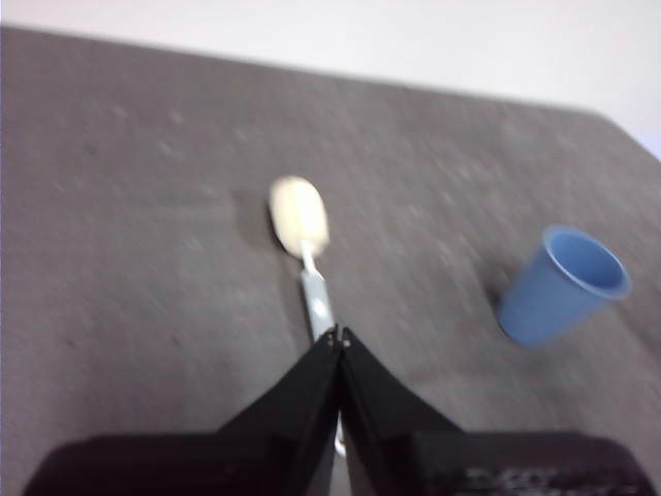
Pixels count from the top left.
In the depth comparison of pixel [232, 367] and pixel [431, 262], the closer one is pixel [232, 367].
From the viewpoint of this photo, the cup seen at [563, 286] is four hundred two millimetres away.
In the comparison between pixel [545, 453] and pixel [84, 66], the closer to the camera is pixel [545, 453].
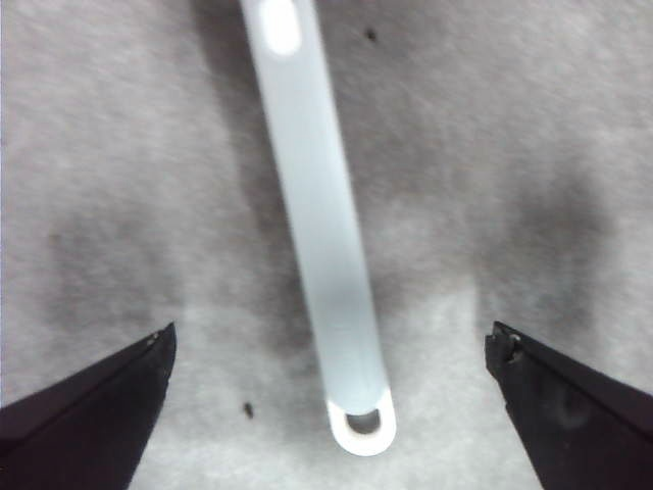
From the viewpoint of this photo, pixel [307, 232] is one hundred thirty-two millimetres away.
